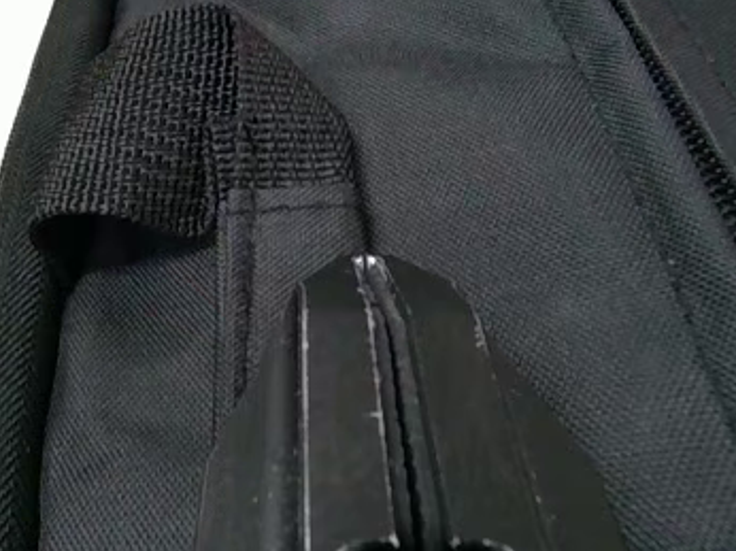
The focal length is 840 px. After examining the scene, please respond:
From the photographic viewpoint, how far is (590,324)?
10.0cm

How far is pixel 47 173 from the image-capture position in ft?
0.388

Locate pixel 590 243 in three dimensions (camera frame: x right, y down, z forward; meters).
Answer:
(0.027, -0.004, 0.106)

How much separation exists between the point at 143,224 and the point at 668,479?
71 millimetres

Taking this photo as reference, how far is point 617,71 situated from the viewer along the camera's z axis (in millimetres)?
120

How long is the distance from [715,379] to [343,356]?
4.4 cm

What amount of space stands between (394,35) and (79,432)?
0.259 ft

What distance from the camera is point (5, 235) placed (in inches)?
4.63

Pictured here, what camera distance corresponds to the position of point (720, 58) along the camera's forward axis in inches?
4.85

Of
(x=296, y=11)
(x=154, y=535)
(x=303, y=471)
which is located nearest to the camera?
(x=303, y=471)

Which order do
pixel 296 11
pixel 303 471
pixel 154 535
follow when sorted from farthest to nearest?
pixel 296 11, pixel 154 535, pixel 303 471

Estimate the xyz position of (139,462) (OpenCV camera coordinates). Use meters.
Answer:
(-0.027, 0.022, 0.098)

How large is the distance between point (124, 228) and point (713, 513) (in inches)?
3.25

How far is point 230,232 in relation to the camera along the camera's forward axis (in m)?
0.110

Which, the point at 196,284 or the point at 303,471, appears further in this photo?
the point at 196,284

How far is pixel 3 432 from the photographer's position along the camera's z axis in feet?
0.326

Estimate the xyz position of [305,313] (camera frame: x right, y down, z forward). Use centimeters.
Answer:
(-0.6, 0.3, 7.6)

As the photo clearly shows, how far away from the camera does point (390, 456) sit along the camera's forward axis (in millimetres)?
64

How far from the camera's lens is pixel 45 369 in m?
0.108

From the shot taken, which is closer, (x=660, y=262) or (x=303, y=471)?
(x=303, y=471)

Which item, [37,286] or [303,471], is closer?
[303,471]

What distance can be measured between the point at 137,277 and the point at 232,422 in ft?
0.168
